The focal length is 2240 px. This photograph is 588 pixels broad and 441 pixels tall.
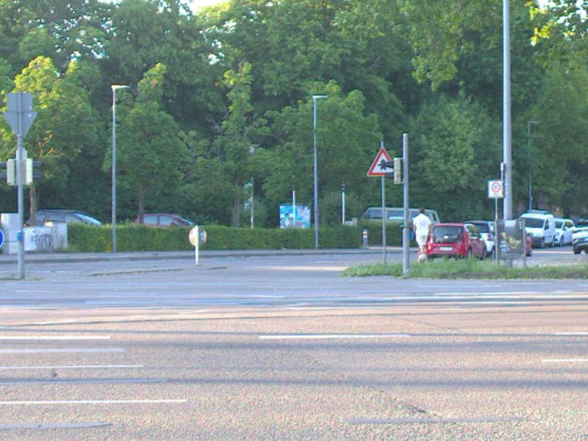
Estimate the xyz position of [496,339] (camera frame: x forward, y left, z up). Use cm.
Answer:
(2231, -202, -118)

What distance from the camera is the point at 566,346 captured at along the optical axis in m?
21.5

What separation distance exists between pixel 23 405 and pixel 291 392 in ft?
7.18

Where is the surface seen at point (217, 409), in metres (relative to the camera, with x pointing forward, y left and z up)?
(15.89, 0.54, -1.34)

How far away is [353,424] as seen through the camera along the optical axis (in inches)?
594

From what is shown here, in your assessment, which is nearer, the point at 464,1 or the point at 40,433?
the point at 40,433

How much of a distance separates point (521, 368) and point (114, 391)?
383cm

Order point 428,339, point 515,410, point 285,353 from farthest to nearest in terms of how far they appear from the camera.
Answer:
point 428,339 > point 285,353 > point 515,410

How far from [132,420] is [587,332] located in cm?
880

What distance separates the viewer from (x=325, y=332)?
899 inches

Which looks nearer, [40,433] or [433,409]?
[40,433]

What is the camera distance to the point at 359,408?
1618 centimetres

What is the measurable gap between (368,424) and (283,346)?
6284 millimetres

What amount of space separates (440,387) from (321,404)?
1499 mm

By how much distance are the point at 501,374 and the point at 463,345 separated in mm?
2745

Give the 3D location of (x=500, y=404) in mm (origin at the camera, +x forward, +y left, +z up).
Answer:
(16482, -1519, -1345)

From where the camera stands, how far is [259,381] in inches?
709

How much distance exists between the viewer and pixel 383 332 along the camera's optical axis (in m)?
22.9

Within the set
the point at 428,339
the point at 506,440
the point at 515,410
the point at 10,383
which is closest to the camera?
the point at 506,440

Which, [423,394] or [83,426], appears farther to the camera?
[423,394]

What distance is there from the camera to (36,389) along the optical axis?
17.3 m

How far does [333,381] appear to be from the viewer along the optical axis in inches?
708

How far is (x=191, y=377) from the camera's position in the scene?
60.4 feet
